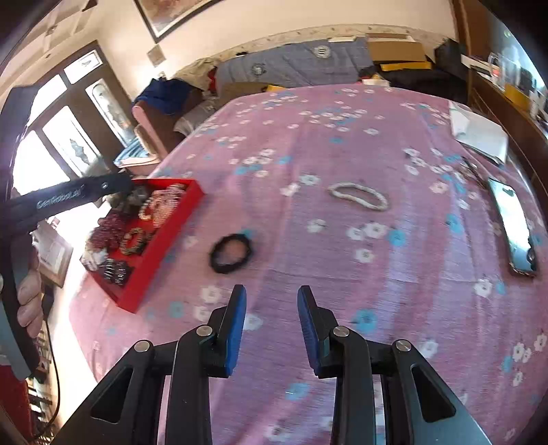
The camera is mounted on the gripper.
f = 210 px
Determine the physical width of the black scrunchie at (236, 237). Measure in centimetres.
5.9 centimetres
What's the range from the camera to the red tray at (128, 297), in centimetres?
23.5 centimetres
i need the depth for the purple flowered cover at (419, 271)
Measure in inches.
6.8 inches
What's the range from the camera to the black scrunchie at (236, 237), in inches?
10.4 inches
